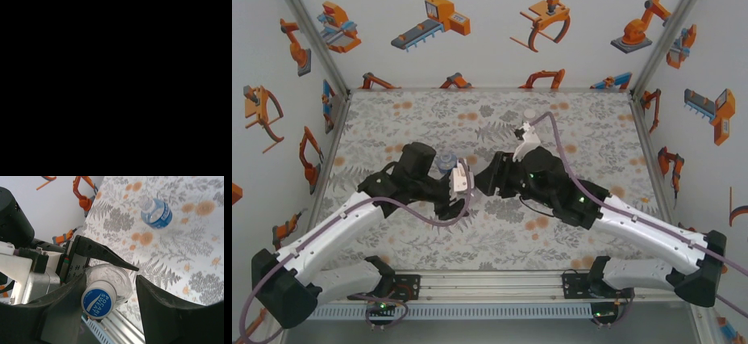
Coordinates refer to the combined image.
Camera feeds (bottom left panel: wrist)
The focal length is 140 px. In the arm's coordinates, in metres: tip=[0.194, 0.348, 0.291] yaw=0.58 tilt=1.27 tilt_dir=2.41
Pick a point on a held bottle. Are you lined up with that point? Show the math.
Held bottle: pixel (99, 300)
Going straight down, the gripper lands at: (114, 277)
Error right in the picture ≈ 0.009 m (measured parallel to the ground, though from here the point appears left of the landing spot)
Error up in the picture ≈ -0.025 m
Picture right, in the arm's axes = (cos(yaw), sin(yaw)) = (cos(0.58), sin(0.58)) = (0.836, 0.548)
Picture up, in the arm's axes = (-sin(yaw), cos(yaw)) = (-0.548, 0.836)
Move = error right × picture right + error up × picture up = 0.009 × (0.836, 0.548) + (-0.025) × (-0.548, 0.836) = (0.021, -0.016) m
Target = tip + move = (0.194, 0.348) + (0.021, -0.016) = (0.215, 0.332) m
Length of the move = √(0.021² + (-0.016)²) = 0.026 m
Lined up (within 0.02 m)? 0.026 ≥ 0.02, so no
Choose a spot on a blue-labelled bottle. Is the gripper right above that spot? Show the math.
Blue-labelled bottle: pixel (157, 212)
Going straight down, the gripper lands at: (114, 277)
Error right in the picture ≈ 0.006 m
Error up in the picture ≈ 0.163 m
Picture right, in the arm's axes = (cos(yaw), sin(yaw)) = (cos(0.58), sin(0.58)) = (0.836, 0.548)
Picture up, in the arm's axes = (-sin(yaw), cos(yaw)) = (-0.548, 0.836)
Move = error right × picture right + error up × picture up = 0.006 × (0.836, 0.548) + 0.163 × (-0.548, 0.836) = (-0.084, 0.140) m
Target = tip + move = (0.194, 0.348) + (-0.084, 0.140) = (0.110, 0.488) m
Length of the move = √((-0.084)² + 0.140²) = 0.163 m
Lined up (within 0.02 m)? 0.163 ≥ 0.02, so no
